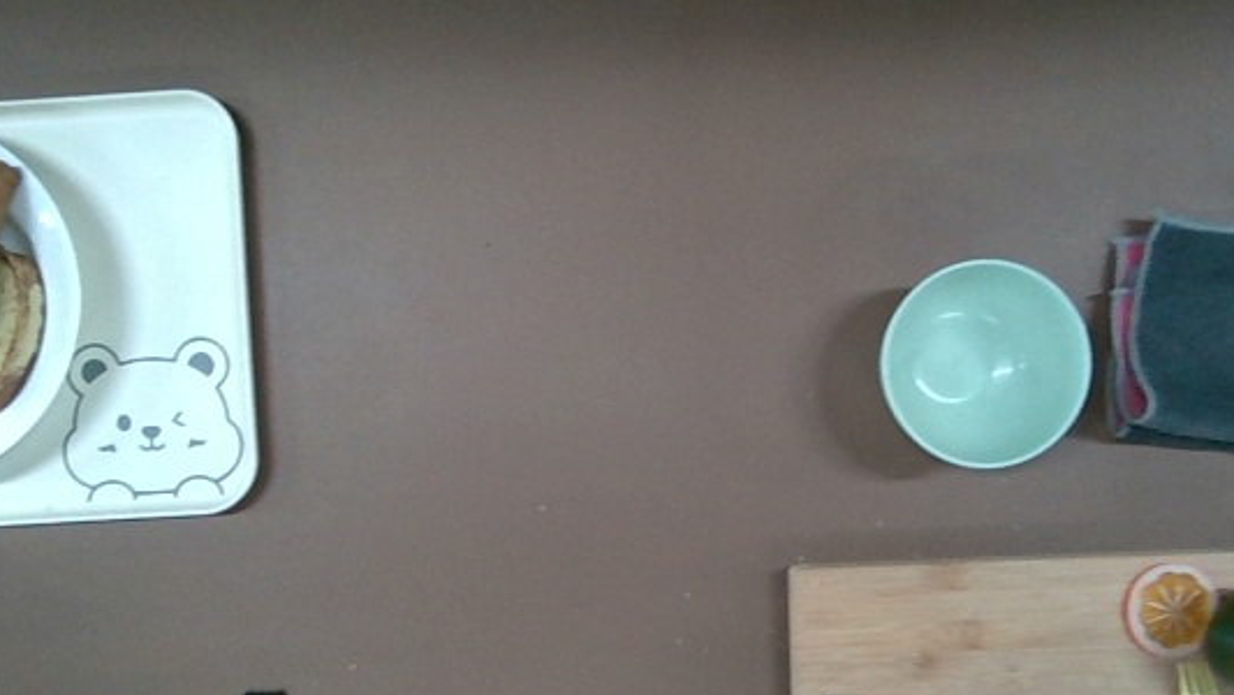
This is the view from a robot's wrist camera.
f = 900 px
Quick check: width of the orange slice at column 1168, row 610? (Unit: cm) 5.4cm
